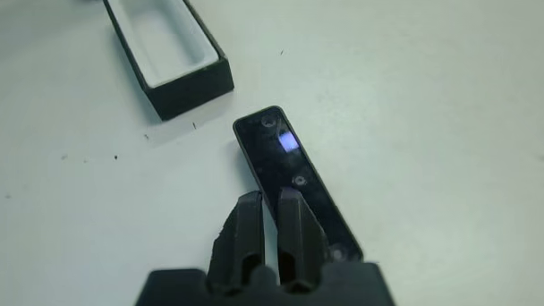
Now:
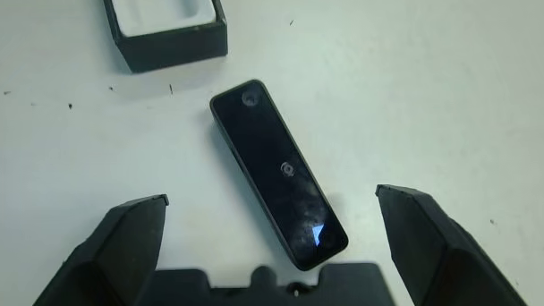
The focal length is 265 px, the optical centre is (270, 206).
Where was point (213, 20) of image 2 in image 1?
[217, 59]
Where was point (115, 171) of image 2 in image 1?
[155, 199]
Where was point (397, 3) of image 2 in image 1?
[370, 13]
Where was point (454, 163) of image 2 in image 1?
[480, 116]
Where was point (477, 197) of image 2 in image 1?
[521, 141]
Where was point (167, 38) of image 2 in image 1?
[184, 81]
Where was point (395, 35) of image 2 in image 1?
[377, 35]
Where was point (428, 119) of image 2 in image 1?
[435, 87]
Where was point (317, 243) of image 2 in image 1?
moved
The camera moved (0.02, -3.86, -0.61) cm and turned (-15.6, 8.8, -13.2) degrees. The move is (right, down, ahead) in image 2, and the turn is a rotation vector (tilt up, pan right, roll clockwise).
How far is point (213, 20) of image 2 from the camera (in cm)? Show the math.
Match in image 1: (217, 59)
Lens distortion: small
Without the rotation = (217, 59) rotated by (15.6, -8.8, 13.2) degrees = (210, -81)
Shift in y = -81 − 20 = -101 px
Pixels from centre = -81 − 206 = -287 px
Depth = (focal length × move down − pixels from centre × move ahead) / shift = (265 × (-3.86) − (-287) × (-0.61)) / (-101) = (-1022.9 − 175.07) / (-101) = -1197.97 / (-101) = 11.9 cm
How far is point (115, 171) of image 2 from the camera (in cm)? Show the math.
Match in image 1: (155, 199)
Lens distortion: small
Without the rotation = (155, 199) rotated by (15.6, -8.8, 13.2) degrees = (108, 85)
Shift in y = 85 − 171 = -86 px
Pixels from centre = 85 − 206 = -121 px
Depth = (focal length × move down − pixels from centre × move ahead) / shift = (265 × (-3.86) − (-121) × (-0.61)) / (-86) = (-1022.9 − 73.81) / (-86) = -1096.71 / (-86) = 12.8 cm
